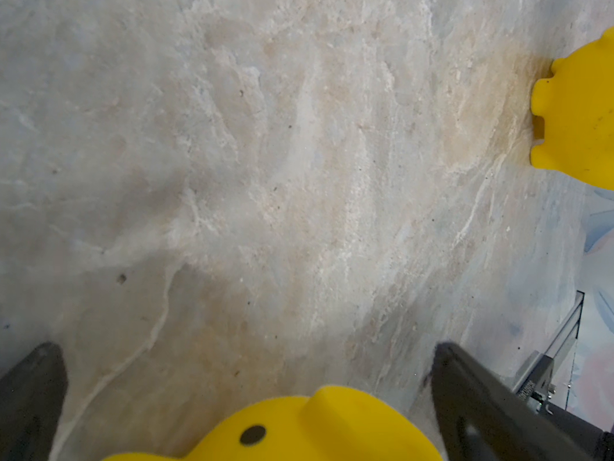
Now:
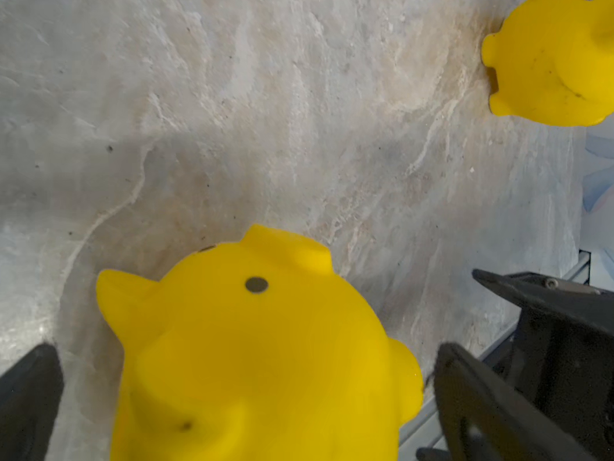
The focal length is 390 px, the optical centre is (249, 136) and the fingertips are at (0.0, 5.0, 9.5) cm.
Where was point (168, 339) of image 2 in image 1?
out of view
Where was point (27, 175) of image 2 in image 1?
out of view
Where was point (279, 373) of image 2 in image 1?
out of view
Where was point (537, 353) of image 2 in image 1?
out of view
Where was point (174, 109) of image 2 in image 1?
[215, 207]
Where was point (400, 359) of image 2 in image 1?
out of view
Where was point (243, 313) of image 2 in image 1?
out of view
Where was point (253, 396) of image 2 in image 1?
out of view
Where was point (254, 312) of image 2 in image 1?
out of view
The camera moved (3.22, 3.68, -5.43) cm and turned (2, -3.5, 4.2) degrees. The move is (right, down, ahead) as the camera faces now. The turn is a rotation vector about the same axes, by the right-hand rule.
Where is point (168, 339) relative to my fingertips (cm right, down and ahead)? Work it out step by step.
In image 1: out of view, so can't triangulate
Depth ≈ 11.1 cm
Right of the camera ≈ -2.3 cm
Down from the camera ≈ 5.4 cm
From the fingertips = (right, down, depth) − fingertips = (-2.3, 5.4, 11.1) − (0.0, 5.0, 9.5) = (-2.3, 0.4, 1.6) cm
If I closed now, would that point be between the fingertips? maybe
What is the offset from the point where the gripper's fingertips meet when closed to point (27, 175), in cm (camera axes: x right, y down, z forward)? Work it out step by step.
In image 1: out of view, so can't triangulate
Depth ≈ 14.2 cm
Right of the camera = (x − centre x) × depth / focal length = (27 − 249) × 14.2 / 390 = -8.1 cm
Down from the camera = (y − centre y) × depth / focal length = (175 − 136) × 14.2 / 390 = 1.4 cm
From the fingertips = (right, down, depth) − fingertips = (-8.1, 1.4, 14.2) − (0.0, 5.0, 9.5) = (-8.1, -3.6, 4.7) cm
If I closed now, would that point be between the fingertips? no
